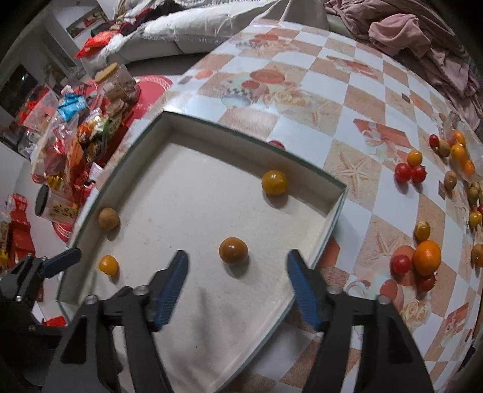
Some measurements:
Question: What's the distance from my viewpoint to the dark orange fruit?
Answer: Around 13.8 cm.

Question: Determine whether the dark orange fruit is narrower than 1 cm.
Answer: No.

